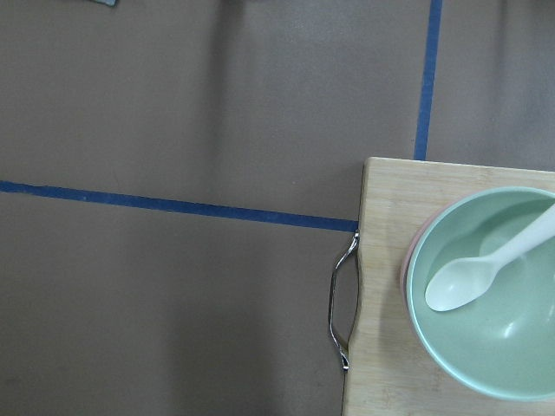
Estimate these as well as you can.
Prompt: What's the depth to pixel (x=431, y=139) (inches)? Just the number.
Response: 13.7

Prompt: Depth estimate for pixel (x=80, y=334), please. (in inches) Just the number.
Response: 13.9

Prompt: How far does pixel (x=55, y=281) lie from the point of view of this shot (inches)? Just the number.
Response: 14.0

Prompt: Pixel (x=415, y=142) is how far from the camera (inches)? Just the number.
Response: 13.7

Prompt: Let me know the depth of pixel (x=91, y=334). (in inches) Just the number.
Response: 13.9

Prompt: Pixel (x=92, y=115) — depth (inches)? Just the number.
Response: 14.1

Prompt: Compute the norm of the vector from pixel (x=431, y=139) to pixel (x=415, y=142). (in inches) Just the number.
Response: 0.5

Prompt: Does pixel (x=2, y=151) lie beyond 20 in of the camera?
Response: No

